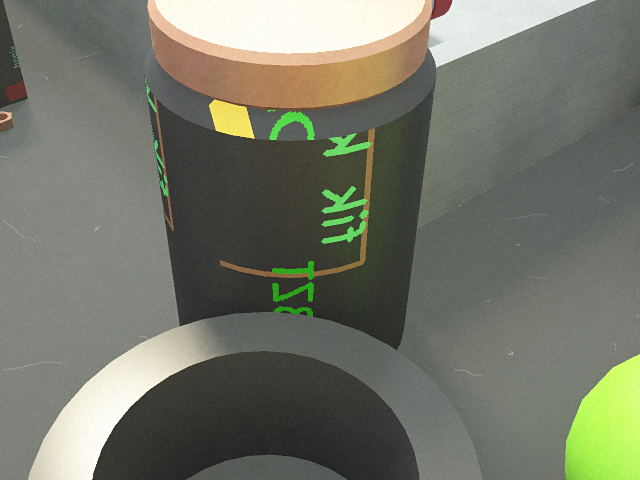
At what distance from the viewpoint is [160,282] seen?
300 mm

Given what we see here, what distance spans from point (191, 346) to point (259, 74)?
0.078 m

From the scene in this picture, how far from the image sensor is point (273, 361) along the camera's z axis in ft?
0.703

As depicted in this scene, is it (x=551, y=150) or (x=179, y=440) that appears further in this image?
(x=551, y=150)

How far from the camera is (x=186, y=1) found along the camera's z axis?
19.7 cm

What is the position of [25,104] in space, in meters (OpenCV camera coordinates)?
(-0.149, -0.069, 0.398)

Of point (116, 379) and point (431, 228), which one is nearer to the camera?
point (116, 379)

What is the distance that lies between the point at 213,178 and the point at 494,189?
0.184m

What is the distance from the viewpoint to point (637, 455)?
0.602 feet

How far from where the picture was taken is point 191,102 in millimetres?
192

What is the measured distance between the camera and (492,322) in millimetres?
288

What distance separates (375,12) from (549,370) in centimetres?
14.3

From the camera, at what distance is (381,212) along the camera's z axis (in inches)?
8.31

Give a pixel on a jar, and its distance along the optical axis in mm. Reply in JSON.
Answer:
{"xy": [292, 154], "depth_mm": 188}

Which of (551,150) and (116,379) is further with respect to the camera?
(551,150)

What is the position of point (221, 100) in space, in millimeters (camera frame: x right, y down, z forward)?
(-24, -33, 188)

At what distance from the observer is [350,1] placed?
0.199 meters

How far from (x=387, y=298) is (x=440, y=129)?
3.55 inches
